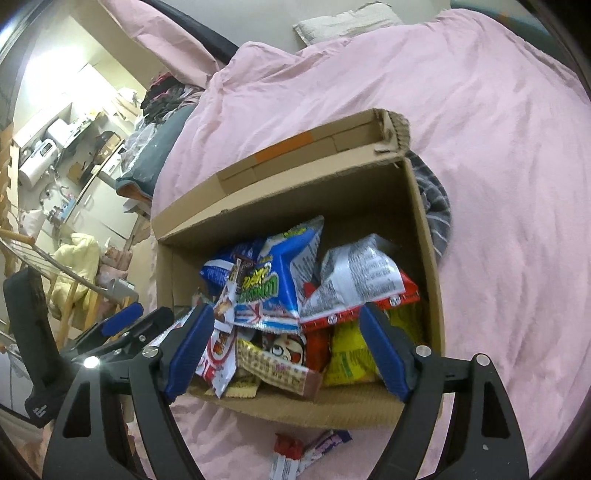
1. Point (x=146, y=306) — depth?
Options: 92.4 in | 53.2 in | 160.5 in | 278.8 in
53.2 in
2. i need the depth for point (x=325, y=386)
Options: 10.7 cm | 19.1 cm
19.1 cm
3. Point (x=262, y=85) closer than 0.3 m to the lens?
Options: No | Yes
No
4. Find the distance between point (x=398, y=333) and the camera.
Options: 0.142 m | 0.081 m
0.081 m
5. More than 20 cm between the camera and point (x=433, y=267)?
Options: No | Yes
No
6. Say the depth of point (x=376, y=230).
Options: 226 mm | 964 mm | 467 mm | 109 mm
226 mm
